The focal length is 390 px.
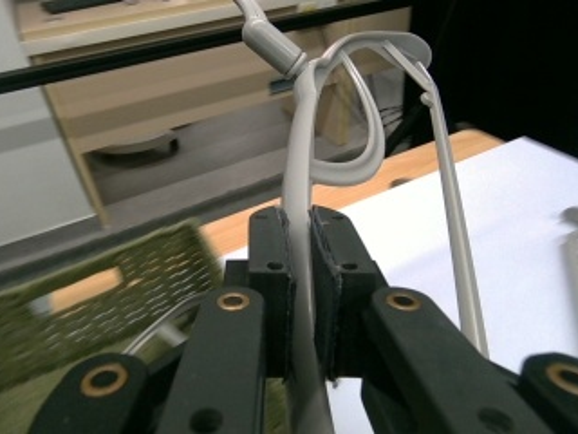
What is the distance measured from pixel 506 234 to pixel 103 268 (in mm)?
489

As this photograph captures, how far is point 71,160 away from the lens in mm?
1311

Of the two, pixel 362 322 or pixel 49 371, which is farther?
pixel 49 371

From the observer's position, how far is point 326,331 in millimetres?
82

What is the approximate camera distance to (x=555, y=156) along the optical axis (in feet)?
2.208

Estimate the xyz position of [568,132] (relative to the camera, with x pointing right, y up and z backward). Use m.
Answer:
(0.792, 0.240, -1.179)

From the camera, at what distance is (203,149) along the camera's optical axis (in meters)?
1.957

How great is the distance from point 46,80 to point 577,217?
1071 millimetres

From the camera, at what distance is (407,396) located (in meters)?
0.059

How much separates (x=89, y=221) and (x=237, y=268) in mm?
1554

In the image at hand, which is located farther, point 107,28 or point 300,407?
point 107,28

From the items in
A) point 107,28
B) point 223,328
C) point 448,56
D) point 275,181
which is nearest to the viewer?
point 223,328

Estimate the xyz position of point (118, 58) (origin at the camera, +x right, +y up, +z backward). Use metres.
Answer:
(-0.431, 0.399, -0.952)

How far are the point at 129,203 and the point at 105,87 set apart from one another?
0.517 metres

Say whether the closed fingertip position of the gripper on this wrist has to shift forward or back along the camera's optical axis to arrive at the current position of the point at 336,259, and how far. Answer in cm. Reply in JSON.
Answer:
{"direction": "back", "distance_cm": 3.0}

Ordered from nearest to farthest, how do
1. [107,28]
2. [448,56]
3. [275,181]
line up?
[107,28] < [448,56] < [275,181]

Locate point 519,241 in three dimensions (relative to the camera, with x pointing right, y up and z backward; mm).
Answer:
(291, -31, -521)

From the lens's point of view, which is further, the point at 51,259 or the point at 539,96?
the point at 51,259

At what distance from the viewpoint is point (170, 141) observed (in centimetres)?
197.1

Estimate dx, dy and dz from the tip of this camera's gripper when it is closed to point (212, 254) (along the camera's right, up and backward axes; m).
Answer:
(-0.069, -0.025, -0.229)

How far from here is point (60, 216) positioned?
4.514ft

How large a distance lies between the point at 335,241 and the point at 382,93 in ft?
6.853

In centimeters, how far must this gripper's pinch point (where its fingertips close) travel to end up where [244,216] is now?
48.6

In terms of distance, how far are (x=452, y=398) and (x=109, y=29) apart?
1.357 metres

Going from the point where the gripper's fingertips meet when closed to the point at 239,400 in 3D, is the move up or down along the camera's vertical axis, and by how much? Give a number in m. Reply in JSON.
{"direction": "down", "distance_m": 0.017}

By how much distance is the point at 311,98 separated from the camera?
16.6 centimetres

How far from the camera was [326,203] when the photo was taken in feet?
2.009
